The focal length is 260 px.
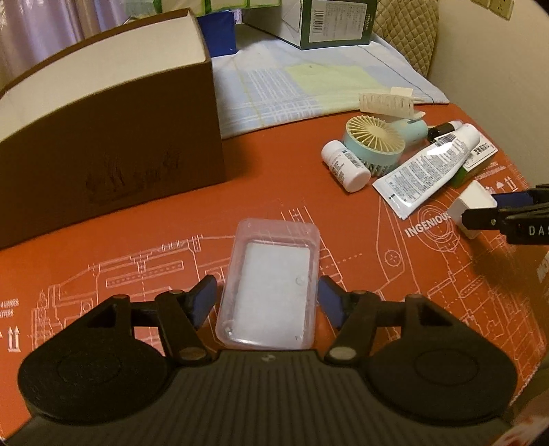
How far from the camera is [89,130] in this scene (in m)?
0.137

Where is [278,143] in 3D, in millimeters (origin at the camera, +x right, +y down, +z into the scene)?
(9, -81, 264)

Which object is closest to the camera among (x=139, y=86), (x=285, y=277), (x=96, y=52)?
(x=139, y=86)

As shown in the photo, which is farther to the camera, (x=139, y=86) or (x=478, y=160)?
(x=478, y=160)

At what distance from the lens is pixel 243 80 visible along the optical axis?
336 mm

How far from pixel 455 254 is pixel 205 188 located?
0.792 feet

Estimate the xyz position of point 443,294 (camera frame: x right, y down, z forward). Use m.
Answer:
(0.145, 0.061, 0.170)

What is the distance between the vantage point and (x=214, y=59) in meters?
0.385

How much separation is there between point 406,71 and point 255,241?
0.468 meters

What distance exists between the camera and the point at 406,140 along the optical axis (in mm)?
241

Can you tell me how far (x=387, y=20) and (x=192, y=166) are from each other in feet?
2.510

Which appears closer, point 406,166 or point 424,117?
point 406,166

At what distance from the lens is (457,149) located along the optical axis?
0.655ft

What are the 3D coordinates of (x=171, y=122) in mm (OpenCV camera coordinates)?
(-69, -68, 161)

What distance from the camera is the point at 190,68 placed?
0.132m

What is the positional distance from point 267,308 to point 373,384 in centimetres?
11.9

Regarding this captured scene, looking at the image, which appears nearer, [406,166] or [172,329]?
[172,329]

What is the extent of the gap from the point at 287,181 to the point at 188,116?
0.357ft

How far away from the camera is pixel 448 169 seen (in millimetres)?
201

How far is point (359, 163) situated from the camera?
0.691ft

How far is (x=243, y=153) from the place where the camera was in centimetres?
25.6

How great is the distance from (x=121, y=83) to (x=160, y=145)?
0.196 feet

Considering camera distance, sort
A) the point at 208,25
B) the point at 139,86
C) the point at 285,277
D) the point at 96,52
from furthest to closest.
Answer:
the point at 208,25 → the point at 96,52 → the point at 285,277 → the point at 139,86
